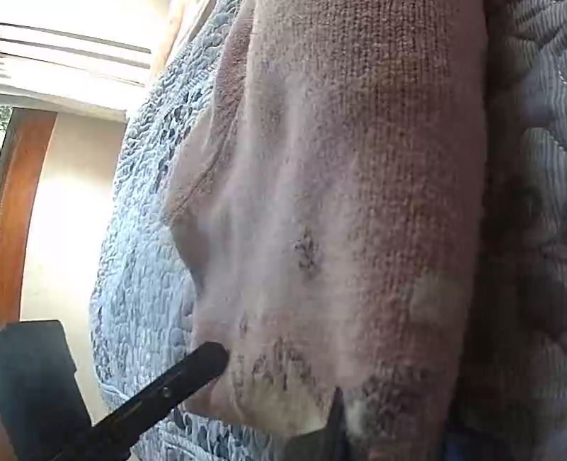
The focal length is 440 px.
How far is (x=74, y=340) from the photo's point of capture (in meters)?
1.444

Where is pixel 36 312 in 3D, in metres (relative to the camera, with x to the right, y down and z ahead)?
(-0.934, 0.251, 1.406)

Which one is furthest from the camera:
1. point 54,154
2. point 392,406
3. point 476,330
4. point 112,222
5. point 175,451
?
point 54,154

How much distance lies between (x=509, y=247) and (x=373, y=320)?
48 millimetres

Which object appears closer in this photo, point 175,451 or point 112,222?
point 175,451

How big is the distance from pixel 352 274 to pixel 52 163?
1.697m

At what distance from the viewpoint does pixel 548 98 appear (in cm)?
10.9

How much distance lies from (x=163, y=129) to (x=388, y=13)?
68.5 cm

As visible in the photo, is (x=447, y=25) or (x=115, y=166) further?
(x=115, y=166)

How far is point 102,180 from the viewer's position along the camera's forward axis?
158.8cm

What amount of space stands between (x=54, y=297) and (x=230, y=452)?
4.634ft

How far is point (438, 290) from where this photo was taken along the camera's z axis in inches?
4.09

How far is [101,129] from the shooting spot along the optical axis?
1597mm

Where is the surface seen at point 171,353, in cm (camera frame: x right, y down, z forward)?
(-11.4, 11.4, 40.8)

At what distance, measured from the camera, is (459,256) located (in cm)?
10.6

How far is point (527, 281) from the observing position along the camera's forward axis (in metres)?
0.109

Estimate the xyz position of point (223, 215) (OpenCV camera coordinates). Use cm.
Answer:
(-3.1, -0.8, 22.4)

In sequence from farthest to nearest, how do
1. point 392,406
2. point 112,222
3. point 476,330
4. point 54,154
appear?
point 54,154, point 112,222, point 476,330, point 392,406

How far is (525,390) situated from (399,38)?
11.1cm

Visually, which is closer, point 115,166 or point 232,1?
point 232,1

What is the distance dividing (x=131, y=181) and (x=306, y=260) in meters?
0.818

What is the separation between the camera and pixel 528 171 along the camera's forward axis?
0.112 metres

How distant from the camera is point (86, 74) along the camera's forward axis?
4.801 ft
